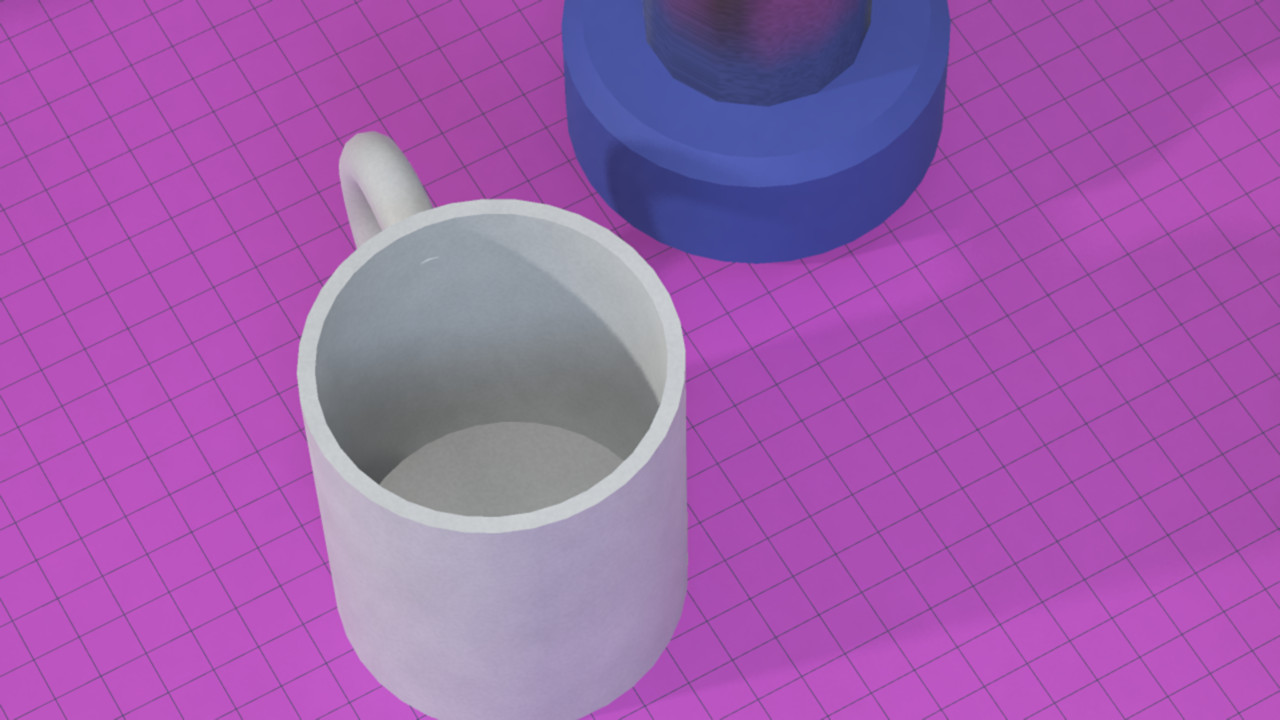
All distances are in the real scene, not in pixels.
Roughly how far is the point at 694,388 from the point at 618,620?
0.238 feet

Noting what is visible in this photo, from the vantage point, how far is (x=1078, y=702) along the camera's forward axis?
713mm

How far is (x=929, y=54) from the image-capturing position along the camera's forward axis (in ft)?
2.447

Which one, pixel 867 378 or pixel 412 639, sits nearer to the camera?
pixel 412 639

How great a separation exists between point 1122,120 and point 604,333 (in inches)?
5.33

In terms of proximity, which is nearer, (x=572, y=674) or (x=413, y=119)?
(x=572, y=674)

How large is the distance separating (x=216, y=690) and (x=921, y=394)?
14.5cm

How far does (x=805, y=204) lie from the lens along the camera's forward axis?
0.742 meters

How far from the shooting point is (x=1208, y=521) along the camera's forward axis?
28.82 inches

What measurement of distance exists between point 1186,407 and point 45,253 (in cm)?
22.3

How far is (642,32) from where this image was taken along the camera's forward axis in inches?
29.47

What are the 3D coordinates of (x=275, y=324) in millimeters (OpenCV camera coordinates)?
(-70, -7, 757)

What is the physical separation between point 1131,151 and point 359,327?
17.4cm

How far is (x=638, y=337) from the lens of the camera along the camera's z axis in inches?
27.13

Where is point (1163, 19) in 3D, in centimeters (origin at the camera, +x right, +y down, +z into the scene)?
(10.6, -6.9, 79.1)

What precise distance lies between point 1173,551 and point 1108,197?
0.259 feet

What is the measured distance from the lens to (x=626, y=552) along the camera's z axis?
671mm

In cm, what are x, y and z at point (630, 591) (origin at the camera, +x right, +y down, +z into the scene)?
(-0.2, 4.0, 68.5)

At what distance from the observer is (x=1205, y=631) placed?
720 millimetres

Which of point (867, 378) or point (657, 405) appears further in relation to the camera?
point (867, 378)

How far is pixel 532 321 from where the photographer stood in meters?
0.708
